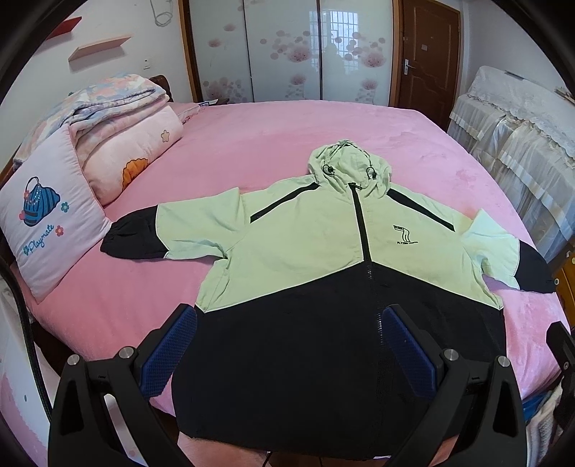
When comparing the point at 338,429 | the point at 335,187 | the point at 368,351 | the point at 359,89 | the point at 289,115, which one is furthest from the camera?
the point at 359,89

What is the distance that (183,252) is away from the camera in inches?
15.82

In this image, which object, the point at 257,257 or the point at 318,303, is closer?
the point at 318,303

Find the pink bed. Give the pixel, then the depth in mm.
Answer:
[252,144], 785 mm

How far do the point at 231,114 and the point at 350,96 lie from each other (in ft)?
4.176

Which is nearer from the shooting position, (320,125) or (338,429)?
(338,429)

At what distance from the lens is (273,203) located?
501mm

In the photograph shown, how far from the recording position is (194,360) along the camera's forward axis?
265mm

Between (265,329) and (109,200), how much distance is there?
0.713m

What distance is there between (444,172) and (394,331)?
0.763m

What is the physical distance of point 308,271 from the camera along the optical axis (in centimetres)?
36.3

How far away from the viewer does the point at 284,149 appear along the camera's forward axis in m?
0.721

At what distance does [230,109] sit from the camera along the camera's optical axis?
1.290m

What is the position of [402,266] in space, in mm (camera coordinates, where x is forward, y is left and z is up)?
(358, -210, -41)

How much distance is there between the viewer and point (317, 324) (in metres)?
0.299

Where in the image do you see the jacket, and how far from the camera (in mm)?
[306,237], 420 mm

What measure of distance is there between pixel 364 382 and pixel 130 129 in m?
1.020

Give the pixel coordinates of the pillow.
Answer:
(50,212)

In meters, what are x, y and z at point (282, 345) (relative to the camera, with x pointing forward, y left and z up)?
(0.280, 0.005, -0.140)

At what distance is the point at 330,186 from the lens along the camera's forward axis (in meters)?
0.528
